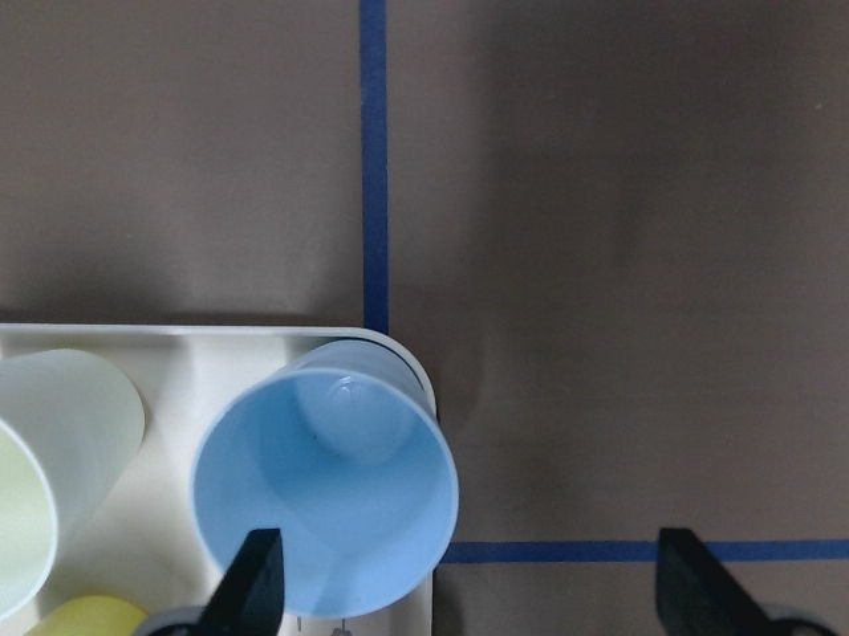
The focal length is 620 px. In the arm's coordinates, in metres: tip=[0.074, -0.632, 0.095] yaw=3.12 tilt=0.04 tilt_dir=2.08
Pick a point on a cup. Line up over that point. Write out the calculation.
Cup: at (328, 453)
Where the gripper would land: (454, 421)
Error right in the picture ≈ -0.053 m
Error up in the picture ≈ -0.012 m
Picture right, in the arm's axes = (cos(yaw), sin(yaw)) = (cos(3.12), sin(3.12)) = (-1.000, 0.022)
Picture up, in the arm's axes = (-sin(yaw), cos(yaw)) = (-0.022, -1.000)
Move = error right * picture right + error up * picture up = -0.053 * (-1.000, 0.022) + (-0.012) * (-0.022, -1.000) = (0.053, 0.011) m
New position = tip + move = (0.074, -0.632) + (0.053, 0.011) = (0.127, -0.621) m
Distance to move = sqrt(0.053^2 + 0.011^2) = 0.054 m
Already lined up (within 0.02 m)? 0.054 >= 0.02, so no
